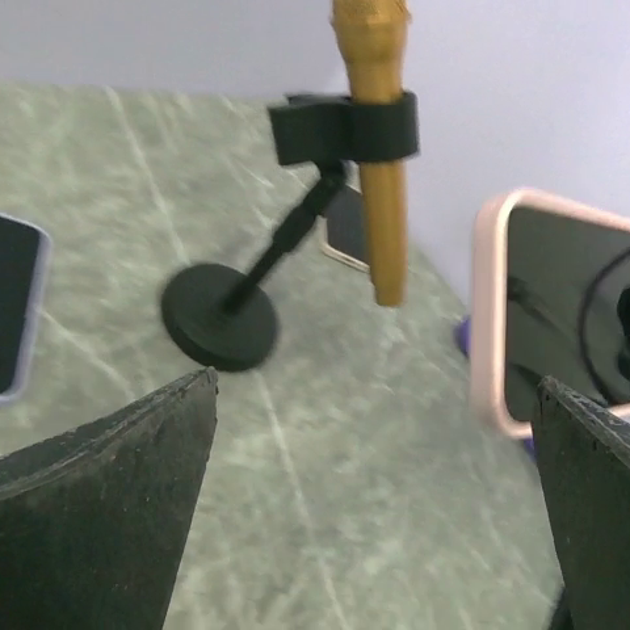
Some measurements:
**gripper has to go left to reach the pink phone case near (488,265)?**
No.

